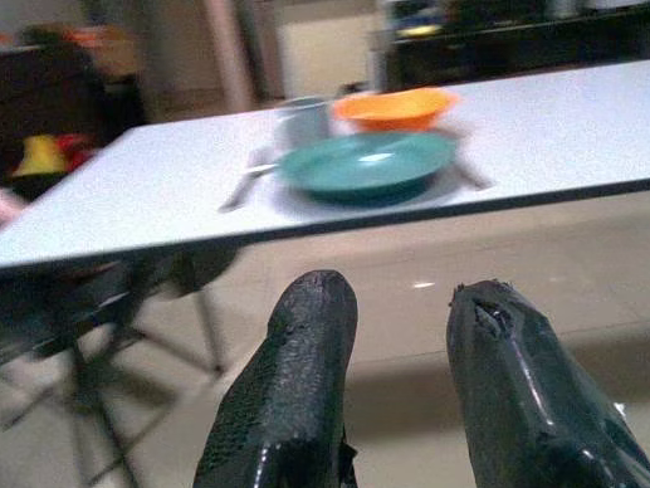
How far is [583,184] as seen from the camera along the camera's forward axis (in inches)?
22.48

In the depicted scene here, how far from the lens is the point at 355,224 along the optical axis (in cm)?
58.8

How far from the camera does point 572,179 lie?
0.587 meters

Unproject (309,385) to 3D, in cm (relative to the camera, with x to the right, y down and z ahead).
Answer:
(-0.2, 1.8, 6.3)

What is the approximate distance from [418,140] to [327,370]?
0.693m

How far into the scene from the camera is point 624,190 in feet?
1.853

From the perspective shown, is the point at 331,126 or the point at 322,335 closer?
the point at 322,335

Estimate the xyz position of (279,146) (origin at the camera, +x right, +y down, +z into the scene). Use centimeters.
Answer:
(-7.7, -16.8, 89.8)

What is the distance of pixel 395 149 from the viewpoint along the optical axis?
2.376 feet

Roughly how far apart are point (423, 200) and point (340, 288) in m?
0.521

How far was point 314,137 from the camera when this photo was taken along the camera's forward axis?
0.819 meters

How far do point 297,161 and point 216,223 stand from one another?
14.1 cm

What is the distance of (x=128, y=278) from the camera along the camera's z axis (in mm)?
954

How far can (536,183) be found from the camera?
0.596m

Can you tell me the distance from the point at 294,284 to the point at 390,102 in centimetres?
82.9

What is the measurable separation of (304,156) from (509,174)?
27.4 centimetres

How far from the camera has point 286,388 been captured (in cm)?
6.3

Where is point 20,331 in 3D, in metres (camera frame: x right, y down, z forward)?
(-0.528, 0.153, 0.915)
